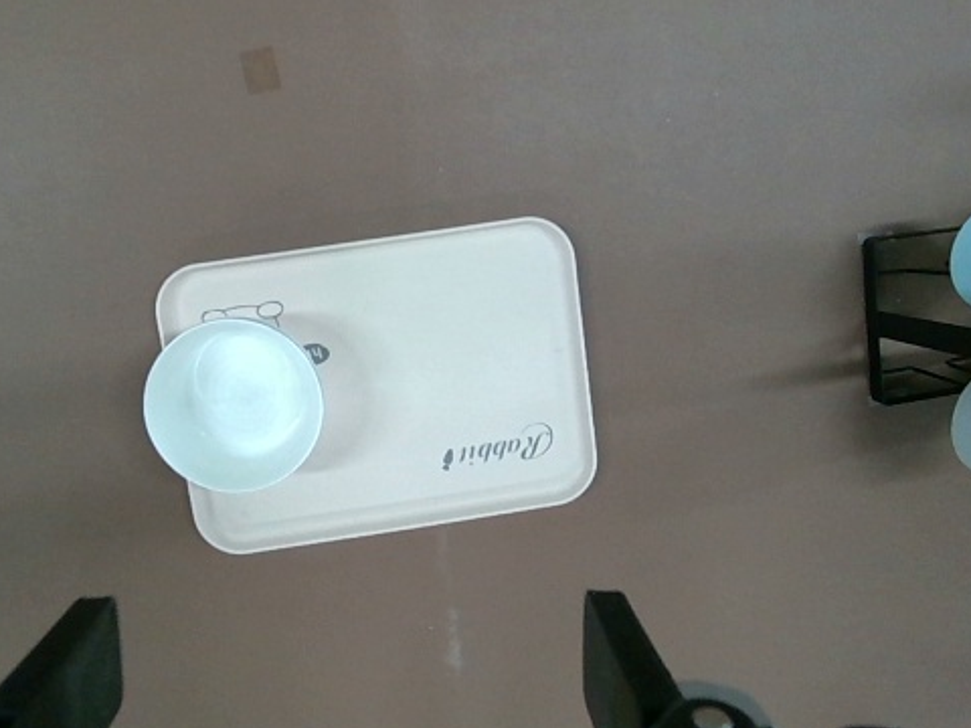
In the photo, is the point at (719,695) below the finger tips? Yes.
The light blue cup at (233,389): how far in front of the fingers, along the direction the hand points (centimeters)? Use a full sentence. In the gripper's forward direction, the gap from the tips to the light blue cup at (233,389) measures 40.0 centimeters.
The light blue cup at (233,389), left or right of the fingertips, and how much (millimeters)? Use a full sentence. The off-center distance of the light blue cup at (233,389) from the gripper centerline is 114 millimeters left.
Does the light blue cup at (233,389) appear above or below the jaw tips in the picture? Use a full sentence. In the picture, the light blue cup at (233,389) is above the jaw tips.
